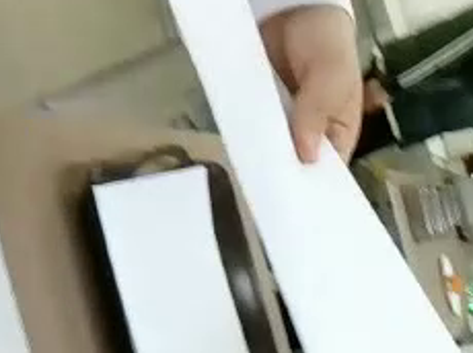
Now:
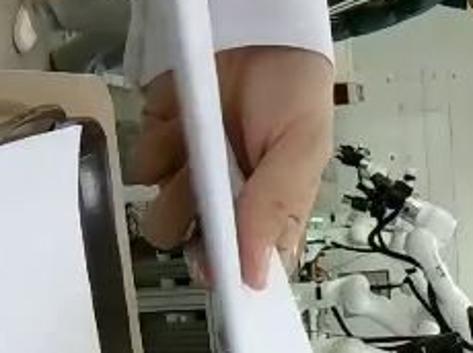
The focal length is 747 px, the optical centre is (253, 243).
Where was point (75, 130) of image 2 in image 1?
[200, 170]
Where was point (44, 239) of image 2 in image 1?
[184, 260]
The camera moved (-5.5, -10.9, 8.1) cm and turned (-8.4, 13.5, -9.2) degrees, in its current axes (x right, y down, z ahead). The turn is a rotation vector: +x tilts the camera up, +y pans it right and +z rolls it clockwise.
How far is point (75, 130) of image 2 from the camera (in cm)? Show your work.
Same point in image 1: (200, 170)
Lens distortion: too large to triangulate
Depth ≈ 65.2 cm
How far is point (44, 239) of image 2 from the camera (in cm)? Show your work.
Same point in image 1: (184, 260)
Lens distortion: too large to triangulate
Depth ≈ 60.9 cm
